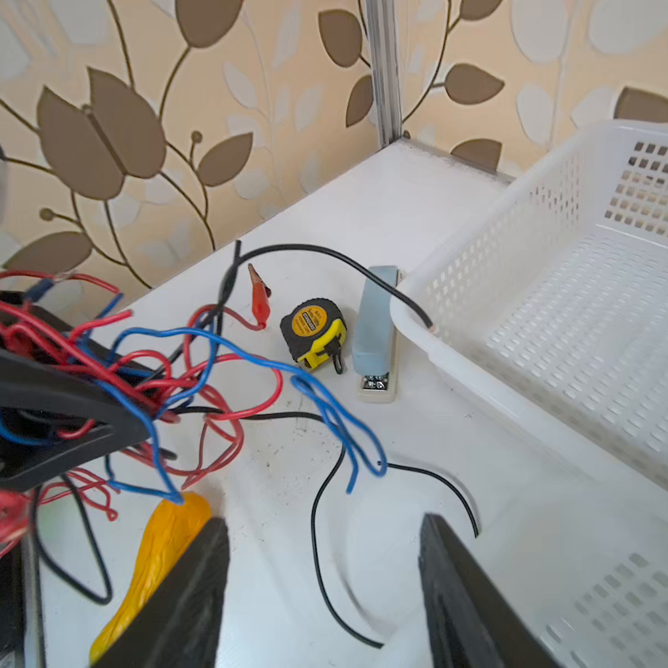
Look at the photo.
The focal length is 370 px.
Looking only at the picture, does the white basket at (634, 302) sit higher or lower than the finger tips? Higher.
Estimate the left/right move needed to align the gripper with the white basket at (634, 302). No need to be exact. 12 inches to the right.
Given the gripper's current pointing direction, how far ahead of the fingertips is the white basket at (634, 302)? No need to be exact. About 11 inches.
